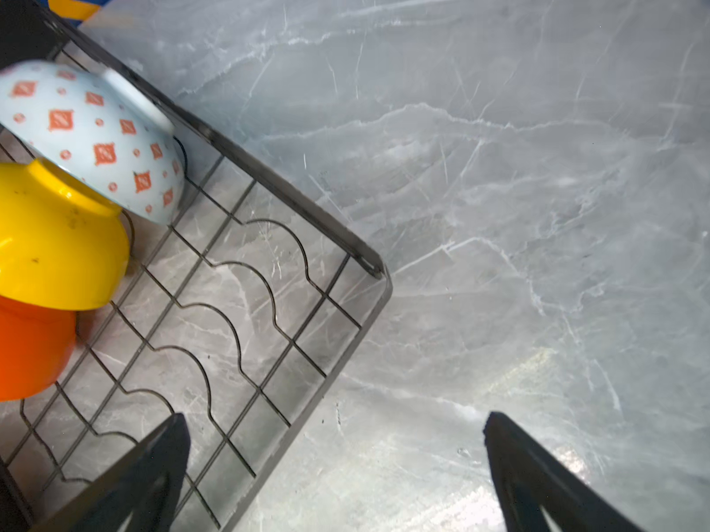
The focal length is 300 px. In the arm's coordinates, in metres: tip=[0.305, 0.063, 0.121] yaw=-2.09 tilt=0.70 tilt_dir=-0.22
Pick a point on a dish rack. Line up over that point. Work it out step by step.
Dish rack: at (226, 335)
Spot straight below the gripper: (378, 374)
Gap right in the image ~ -0.116 m
Gap up in the image ~ 0.021 m
Image right, in the arm's axes = (cos(yaw), sin(yaw)) = (cos(-2.09), sin(-2.09)) = (-0.496, -0.868)
Image up, in the arm's axes = (-sin(yaw), cos(yaw)) = (0.868, -0.496)
Move = gap right * image right + gap up * image up = -0.116 * (-0.496, -0.868) + 0.021 * (0.868, -0.496) = (0.076, 0.090) m
New position = tip + move = (0.305, 0.063) + (0.076, 0.090) = (0.381, 0.153) m
Distance to move = sqrt(0.076**2 + 0.090**2) = 0.118 m
Lined up before the move (within 0.02 m)? 0.118 >= 0.02, so no
